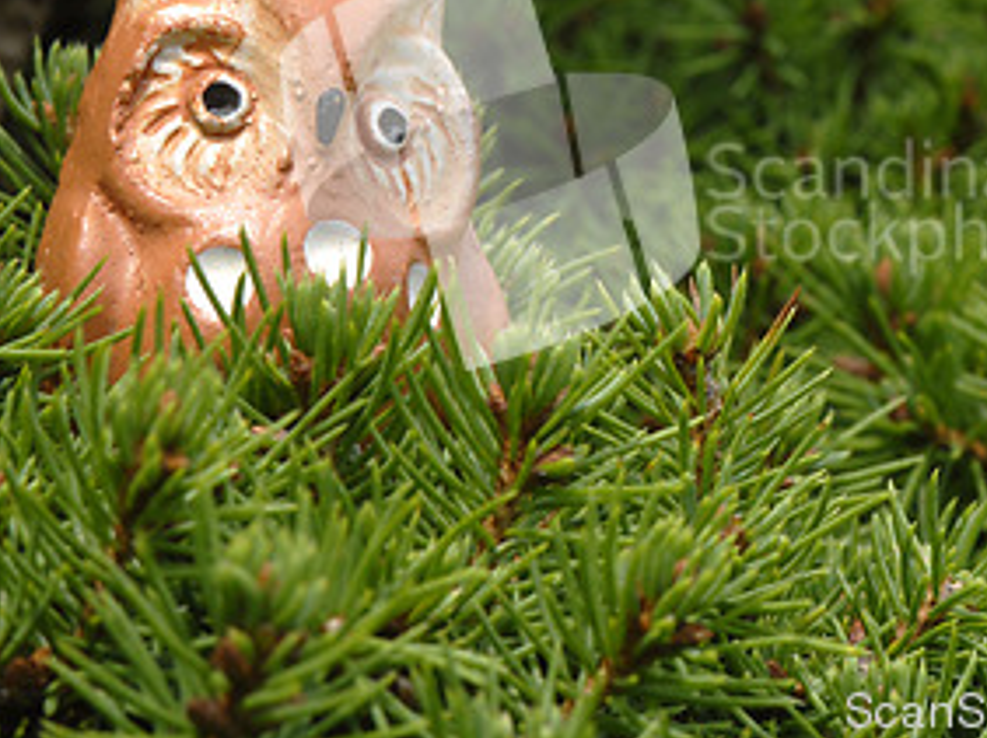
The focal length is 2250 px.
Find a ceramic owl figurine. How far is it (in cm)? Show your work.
Position in the image: (267, 138)
Endpoints: (64, 169), (470, 106)
Size in the image = sqrt((470 - 64)^2 + (169 - 106)^2) = 411 px
Actual size ≈ 4.5 cm
Distance = focal length * actual size / size in the image = 2250 * 4.5 / 411 = 24.6 cm
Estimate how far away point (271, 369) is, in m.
0.221
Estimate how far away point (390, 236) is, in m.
0.245
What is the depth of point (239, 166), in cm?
24.5
